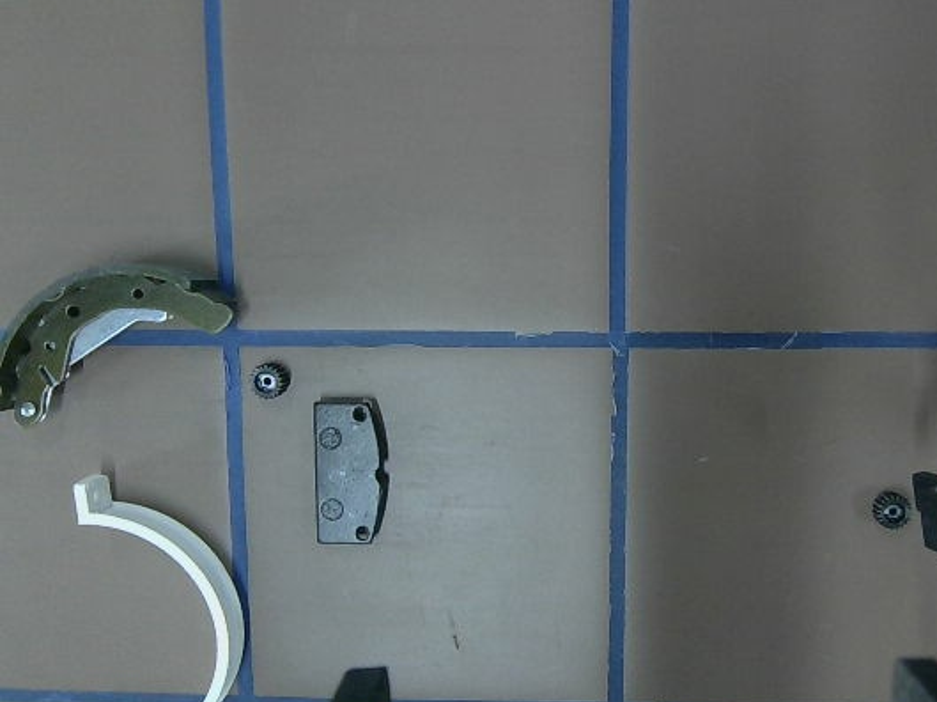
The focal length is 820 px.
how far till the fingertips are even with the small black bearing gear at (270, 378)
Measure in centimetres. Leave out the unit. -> 34.9
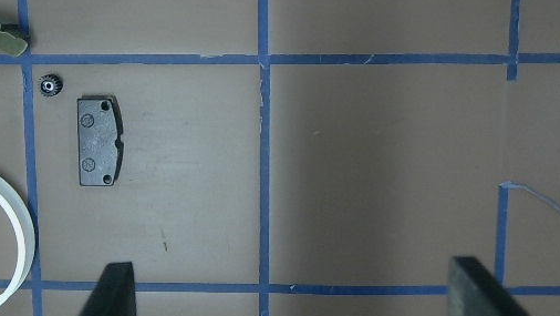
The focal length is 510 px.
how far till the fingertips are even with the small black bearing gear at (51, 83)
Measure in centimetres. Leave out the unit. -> 35.4
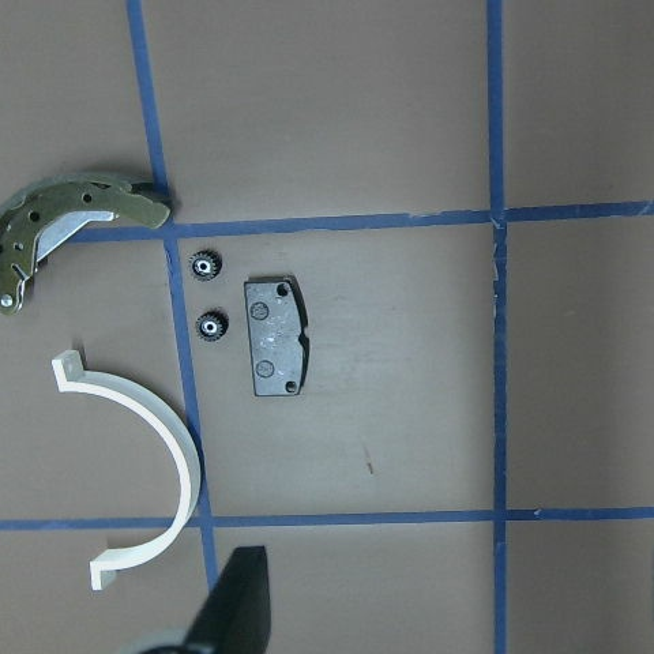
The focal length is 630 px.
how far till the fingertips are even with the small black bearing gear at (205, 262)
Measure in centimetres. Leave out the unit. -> 30.7
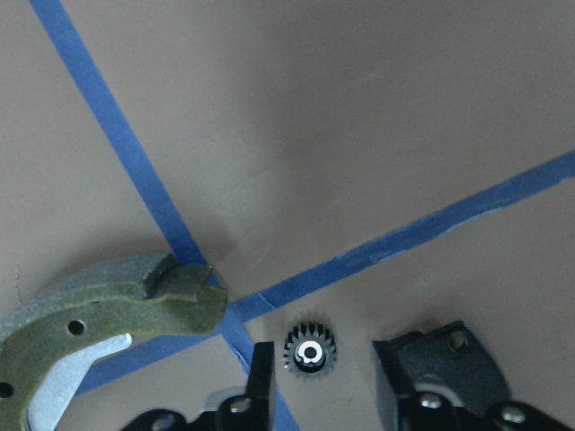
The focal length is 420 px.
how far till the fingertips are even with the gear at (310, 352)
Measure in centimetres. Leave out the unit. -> 1.2
